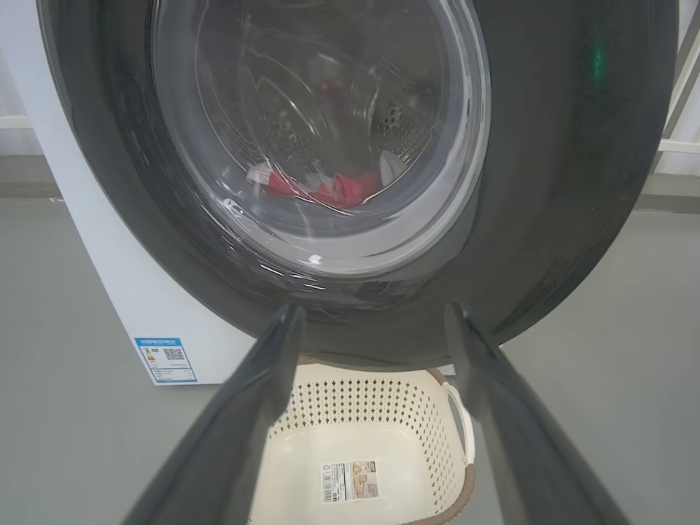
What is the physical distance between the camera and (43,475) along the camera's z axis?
52.6cm

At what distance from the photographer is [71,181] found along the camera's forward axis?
0.423 m

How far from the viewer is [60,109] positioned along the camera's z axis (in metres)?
0.378

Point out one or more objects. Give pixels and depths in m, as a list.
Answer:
- drum (402,125): 0.446 m
- clothes (338,189): 0.509 m
- basket (375,398): 0.564 m

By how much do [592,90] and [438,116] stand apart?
0.744 ft

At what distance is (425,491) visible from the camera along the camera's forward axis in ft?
1.596

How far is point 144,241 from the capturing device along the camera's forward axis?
1.385 feet

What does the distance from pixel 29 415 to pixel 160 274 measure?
40.3 centimetres

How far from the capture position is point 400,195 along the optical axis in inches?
18.34

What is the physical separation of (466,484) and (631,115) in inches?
14.82

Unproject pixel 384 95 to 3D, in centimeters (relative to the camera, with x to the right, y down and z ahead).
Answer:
(4.3, -20.0, 43.2)

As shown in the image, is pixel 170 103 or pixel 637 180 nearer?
pixel 637 180

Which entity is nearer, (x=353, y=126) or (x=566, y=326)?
(x=353, y=126)

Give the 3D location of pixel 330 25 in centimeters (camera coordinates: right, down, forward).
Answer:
(-2.0, -25.0, 38.6)

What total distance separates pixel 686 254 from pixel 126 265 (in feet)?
4.997

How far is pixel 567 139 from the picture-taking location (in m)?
0.223

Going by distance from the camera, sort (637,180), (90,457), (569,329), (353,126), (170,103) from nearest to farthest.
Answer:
(637,180) → (170,103) → (353,126) → (90,457) → (569,329)

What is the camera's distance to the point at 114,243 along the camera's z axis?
18.38 inches
